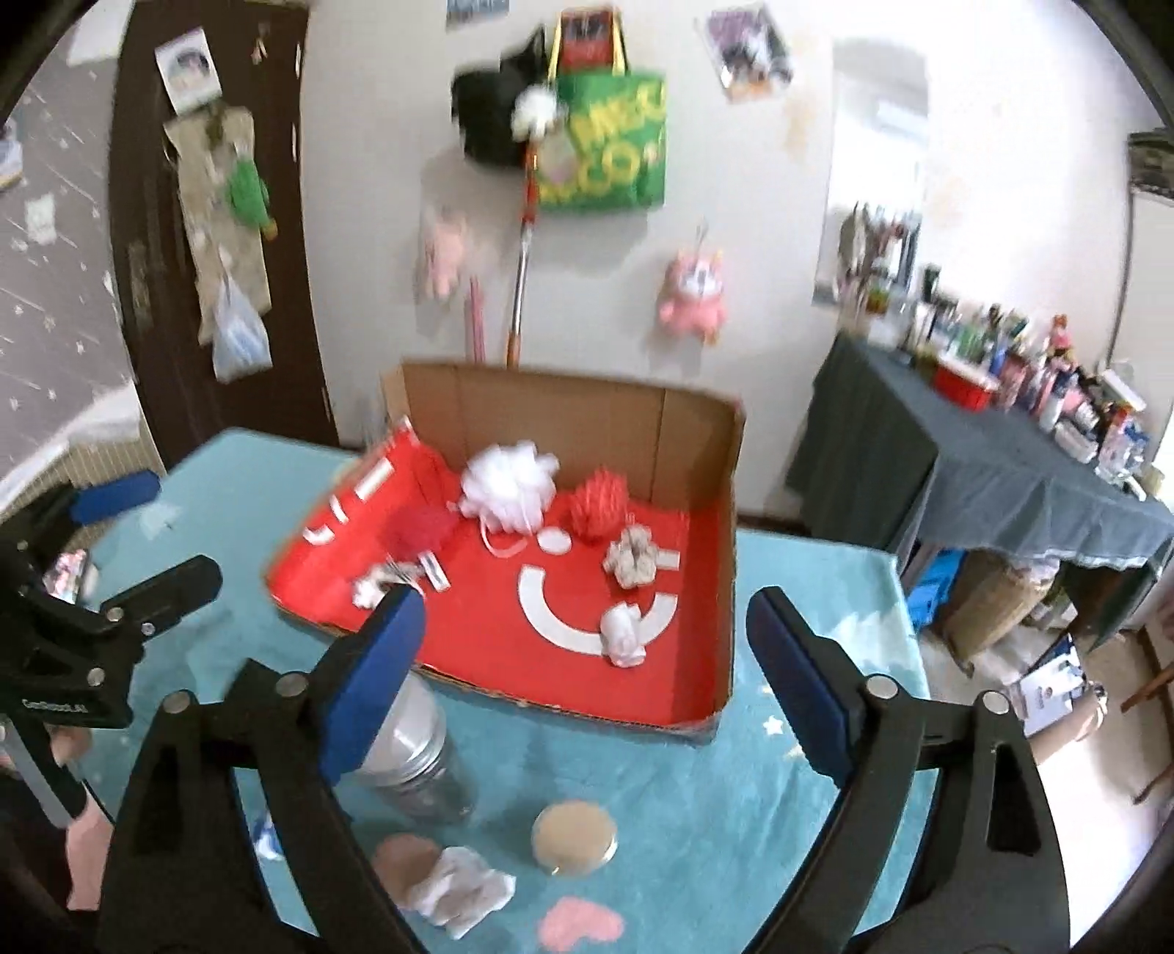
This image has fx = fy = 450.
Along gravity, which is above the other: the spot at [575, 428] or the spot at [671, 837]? the spot at [575, 428]
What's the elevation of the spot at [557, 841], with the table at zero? approximately 7.7 cm
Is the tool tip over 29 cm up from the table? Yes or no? no
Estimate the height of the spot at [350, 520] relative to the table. approximately 3.3 cm
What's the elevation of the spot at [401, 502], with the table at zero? approximately 2.1 cm
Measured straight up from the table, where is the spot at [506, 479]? approximately 5.7 cm
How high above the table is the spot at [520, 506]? approximately 3.8 cm
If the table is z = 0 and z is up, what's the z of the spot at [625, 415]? approximately 10.5 cm
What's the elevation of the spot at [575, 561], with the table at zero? approximately 0.0 cm
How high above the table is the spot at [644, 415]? approximately 10.8 cm
